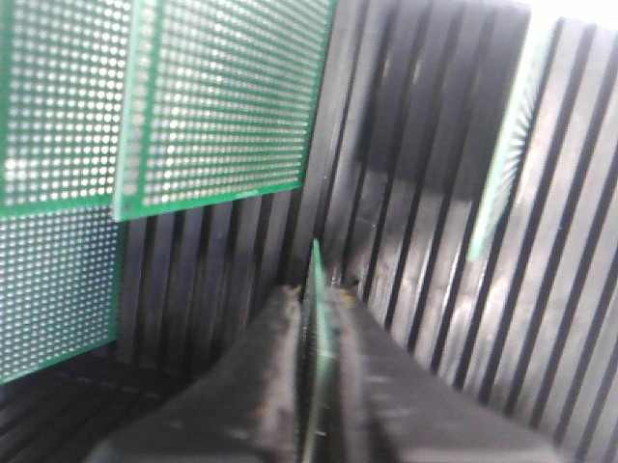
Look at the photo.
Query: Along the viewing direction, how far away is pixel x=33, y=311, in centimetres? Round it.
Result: 14 cm
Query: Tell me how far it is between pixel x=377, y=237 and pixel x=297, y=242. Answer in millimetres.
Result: 26 mm
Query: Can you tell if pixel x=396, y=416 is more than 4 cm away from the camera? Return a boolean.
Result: true
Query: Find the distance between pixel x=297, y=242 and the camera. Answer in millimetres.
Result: 157 mm
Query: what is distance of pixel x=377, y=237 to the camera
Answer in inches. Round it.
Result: 6 in
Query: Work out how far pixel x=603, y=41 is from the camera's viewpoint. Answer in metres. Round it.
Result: 0.14 m
